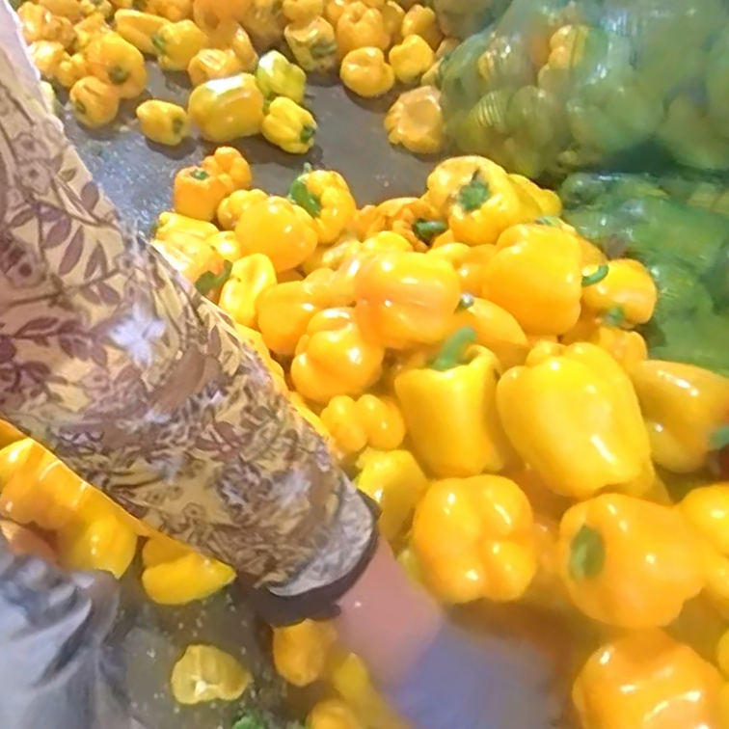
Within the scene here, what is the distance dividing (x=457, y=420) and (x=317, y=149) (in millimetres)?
684

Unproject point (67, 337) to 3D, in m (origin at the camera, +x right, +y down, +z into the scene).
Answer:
(-0.098, -0.009, 0.211)

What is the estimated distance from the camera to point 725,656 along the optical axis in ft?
1.204

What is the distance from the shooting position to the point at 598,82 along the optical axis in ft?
2.498

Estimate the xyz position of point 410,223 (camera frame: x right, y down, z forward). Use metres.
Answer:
(0.054, -0.168, 0.757)

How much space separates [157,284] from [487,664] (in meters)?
0.291

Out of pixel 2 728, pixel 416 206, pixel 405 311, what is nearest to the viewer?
pixel 2 728

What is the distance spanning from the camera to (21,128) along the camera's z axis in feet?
0.649

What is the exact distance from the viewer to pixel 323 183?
763mm

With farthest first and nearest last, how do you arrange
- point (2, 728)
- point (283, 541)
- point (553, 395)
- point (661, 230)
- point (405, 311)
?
point (661, 230) > point (405, 311) > point (553, 395) > point (283, 541) > point (2, 728)

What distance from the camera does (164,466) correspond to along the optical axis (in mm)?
292

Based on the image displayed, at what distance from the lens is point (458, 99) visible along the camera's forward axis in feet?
3.072

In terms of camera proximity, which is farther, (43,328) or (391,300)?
(391,300)

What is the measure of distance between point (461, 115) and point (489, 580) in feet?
2.357

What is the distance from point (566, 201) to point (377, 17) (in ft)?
2.015

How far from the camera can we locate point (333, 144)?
101.1 cm

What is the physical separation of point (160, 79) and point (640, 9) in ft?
2.549

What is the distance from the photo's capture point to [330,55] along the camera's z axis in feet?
3.734

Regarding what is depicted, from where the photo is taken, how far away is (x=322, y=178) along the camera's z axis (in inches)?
30.13

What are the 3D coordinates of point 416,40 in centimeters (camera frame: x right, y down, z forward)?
(9.1, -57.2, 112.6)

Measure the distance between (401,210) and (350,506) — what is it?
500 millimetres

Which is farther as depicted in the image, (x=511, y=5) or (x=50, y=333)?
(x=511, y=5)

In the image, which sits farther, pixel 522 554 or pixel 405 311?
pixel 405 311
